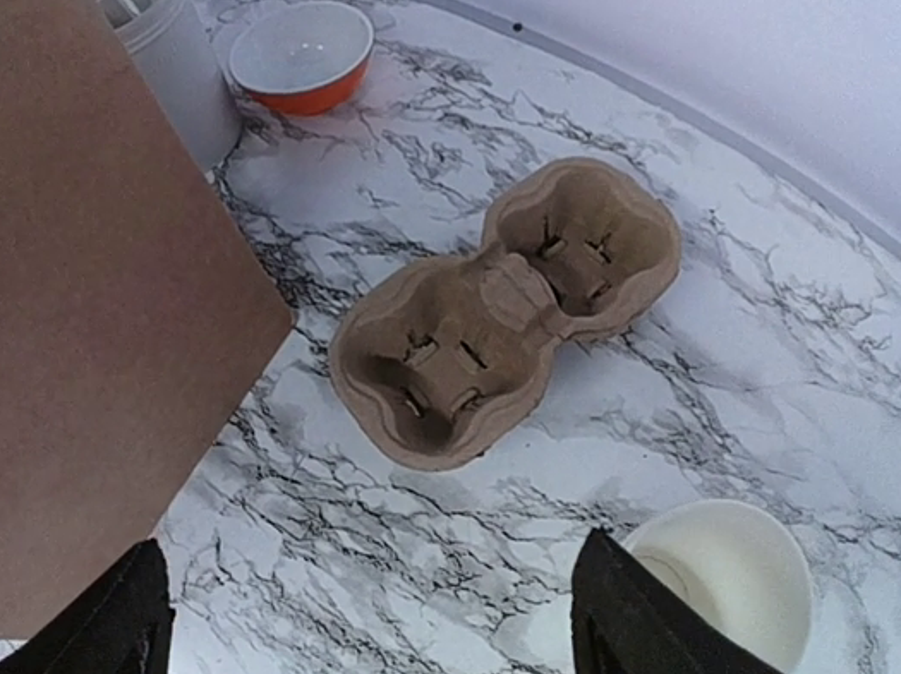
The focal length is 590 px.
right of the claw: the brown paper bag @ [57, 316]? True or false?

false

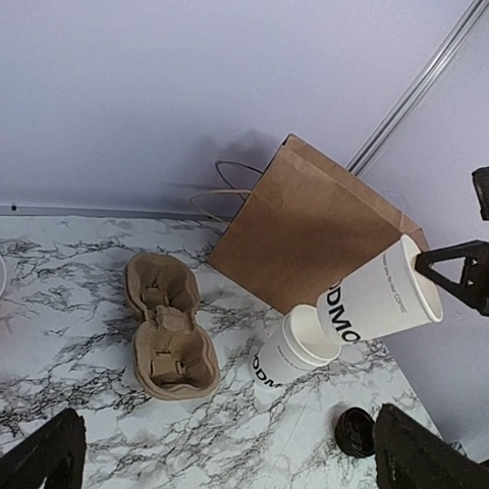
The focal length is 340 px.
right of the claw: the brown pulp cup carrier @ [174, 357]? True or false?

false

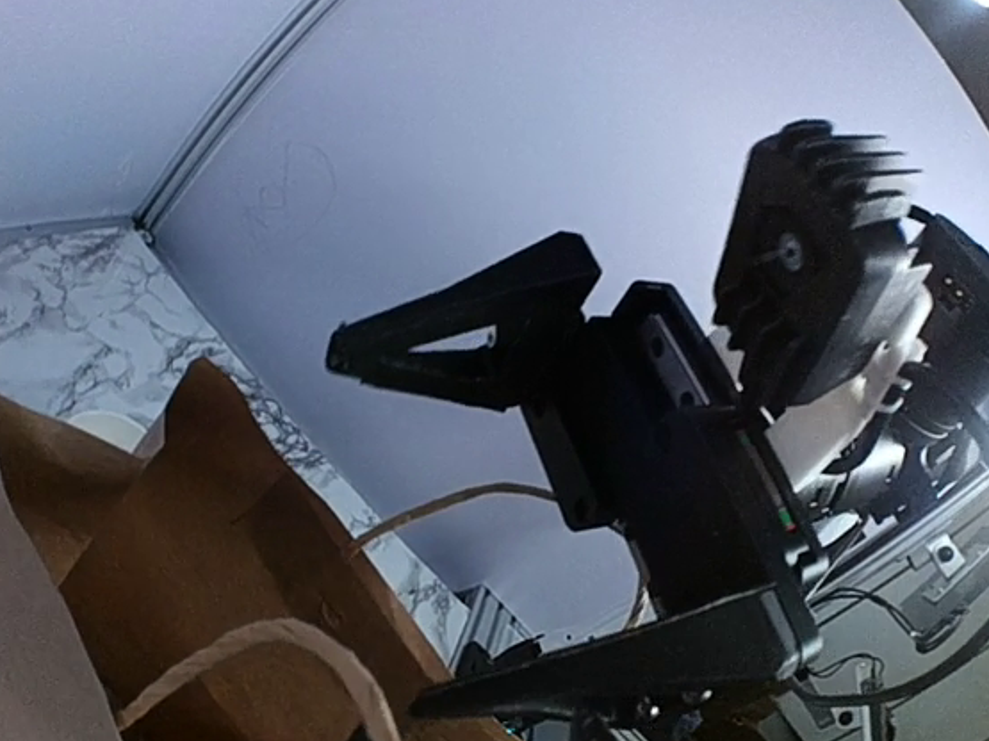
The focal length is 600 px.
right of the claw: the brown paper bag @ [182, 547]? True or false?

false

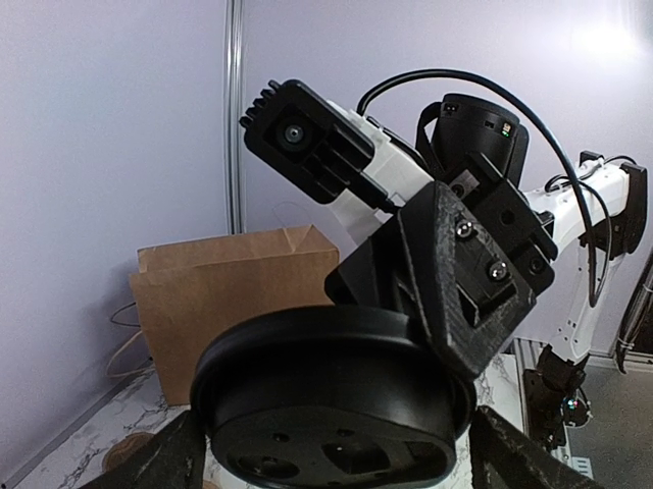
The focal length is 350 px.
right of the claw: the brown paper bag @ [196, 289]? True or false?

false

